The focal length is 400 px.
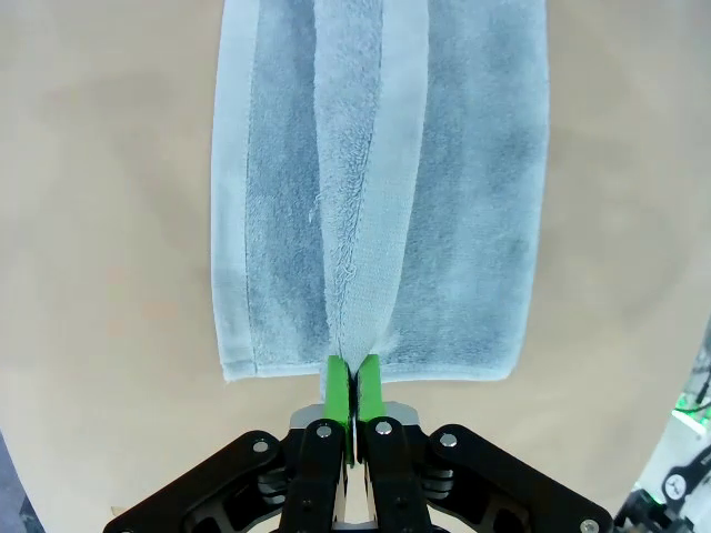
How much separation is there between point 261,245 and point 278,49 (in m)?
0.098

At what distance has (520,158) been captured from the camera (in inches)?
7.54

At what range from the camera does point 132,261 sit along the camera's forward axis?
19.2 cm

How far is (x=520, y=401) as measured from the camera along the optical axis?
252mm

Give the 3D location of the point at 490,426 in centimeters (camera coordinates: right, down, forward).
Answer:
(9.4, 10.5, 25.4)

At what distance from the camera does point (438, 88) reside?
17.6 cm

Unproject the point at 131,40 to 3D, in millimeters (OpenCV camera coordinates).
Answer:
(-113, -119, 159)

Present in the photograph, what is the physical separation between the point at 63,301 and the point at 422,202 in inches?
8.16

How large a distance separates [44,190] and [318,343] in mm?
177

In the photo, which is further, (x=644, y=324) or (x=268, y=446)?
(x=644, y=324)

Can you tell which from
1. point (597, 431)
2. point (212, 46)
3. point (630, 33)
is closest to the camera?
point (212, 46)

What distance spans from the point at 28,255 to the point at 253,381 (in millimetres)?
156

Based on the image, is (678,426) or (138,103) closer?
(138,103)

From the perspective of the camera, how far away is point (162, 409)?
0.219 metres

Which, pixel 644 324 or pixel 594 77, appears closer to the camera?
pixel 594 77

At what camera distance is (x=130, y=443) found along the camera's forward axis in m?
0.223

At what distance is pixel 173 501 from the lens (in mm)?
80

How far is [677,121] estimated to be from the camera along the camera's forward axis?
0.211 m

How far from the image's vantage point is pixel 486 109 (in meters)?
0.182

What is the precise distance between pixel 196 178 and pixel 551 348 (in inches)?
9.33

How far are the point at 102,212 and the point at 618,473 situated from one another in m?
0.474

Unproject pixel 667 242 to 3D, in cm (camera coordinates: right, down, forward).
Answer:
(23.3, -2.4, 23.6)

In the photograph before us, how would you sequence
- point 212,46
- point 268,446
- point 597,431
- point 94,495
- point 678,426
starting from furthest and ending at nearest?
point 678,426
point 597,431
point 94,495
point 212,46
point 268,446
